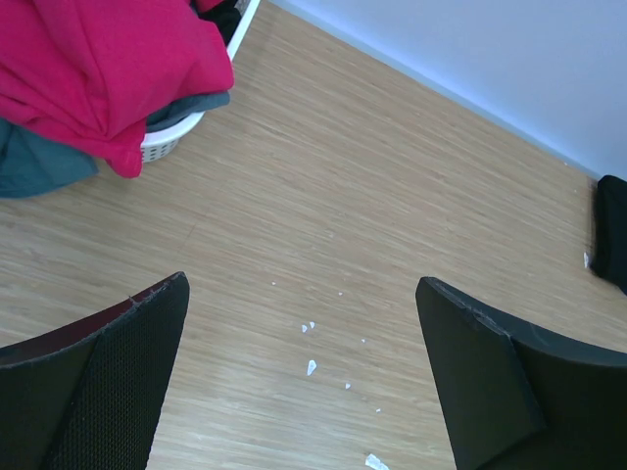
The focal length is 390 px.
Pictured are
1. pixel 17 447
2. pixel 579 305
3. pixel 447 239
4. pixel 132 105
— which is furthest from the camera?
pixel 579 305

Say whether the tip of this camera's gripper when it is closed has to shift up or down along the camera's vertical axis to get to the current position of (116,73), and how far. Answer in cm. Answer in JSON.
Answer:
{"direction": "up", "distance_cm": 13.2}

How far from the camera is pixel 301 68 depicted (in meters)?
0.54

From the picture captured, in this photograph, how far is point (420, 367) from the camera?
1.512 ft

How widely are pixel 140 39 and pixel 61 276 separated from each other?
22.0cm

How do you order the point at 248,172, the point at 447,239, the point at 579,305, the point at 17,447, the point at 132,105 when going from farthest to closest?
the point at 579,305 → the point at 447,239 → the point at 248,172 → the point at 132,105 → the point at 17,447

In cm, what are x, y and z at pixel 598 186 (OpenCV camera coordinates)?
(53.2, -9.5, 71.3)

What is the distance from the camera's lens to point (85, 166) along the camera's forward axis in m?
0.32

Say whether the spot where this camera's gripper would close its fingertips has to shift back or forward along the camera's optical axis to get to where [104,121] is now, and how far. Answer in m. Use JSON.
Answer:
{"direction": "forward", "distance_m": 0.133}

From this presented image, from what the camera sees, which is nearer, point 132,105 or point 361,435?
point 132,105

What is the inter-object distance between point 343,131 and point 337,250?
174 millimetres

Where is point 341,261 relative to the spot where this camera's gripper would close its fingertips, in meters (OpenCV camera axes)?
(0.036, 0.012, 0.316)

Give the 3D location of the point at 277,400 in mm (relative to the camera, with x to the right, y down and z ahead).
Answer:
(-37, 165, 385)

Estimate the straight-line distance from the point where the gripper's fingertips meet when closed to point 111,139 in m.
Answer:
0.23

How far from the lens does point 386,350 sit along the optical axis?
45.1 centimetres

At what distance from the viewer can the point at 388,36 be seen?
600 millimetres

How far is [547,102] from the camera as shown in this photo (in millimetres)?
645

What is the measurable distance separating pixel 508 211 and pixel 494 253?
90mm

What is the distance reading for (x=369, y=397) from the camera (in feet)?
1.39

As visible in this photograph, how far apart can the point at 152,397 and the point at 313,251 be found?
347 mm

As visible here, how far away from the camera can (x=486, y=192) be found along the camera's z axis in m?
0.60

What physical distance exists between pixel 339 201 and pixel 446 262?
6.84 inches

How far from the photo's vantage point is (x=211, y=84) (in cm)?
33.8

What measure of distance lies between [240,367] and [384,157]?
1.116ft

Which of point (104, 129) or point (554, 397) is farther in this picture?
point (104, 129)

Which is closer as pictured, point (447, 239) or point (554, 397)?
point (554, 397)

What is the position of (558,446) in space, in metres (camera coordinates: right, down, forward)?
(0.045, 0.039, 0.070)
